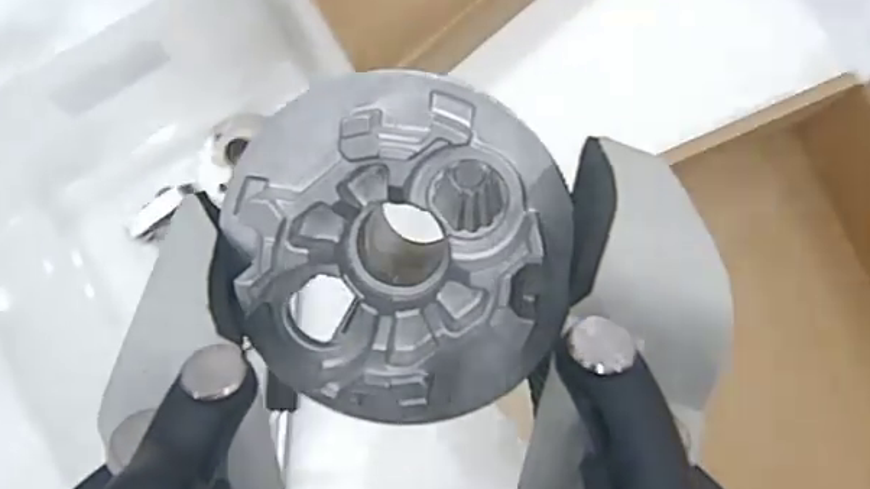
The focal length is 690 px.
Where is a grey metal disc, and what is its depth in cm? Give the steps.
Pixel: (451, 305)
Edge pixels: (363, 74), (442, 418)
Size in the image = sqrt((442 - 363)**2 + (418 - 74)**2) = 353 px
True size ~ 5.9 cm
Depth = focal length * true size / size in the image = 690 * 5.9 / 353 = 11.5 cm
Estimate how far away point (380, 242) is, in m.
0.111
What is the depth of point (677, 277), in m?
0.096
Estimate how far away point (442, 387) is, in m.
0.115
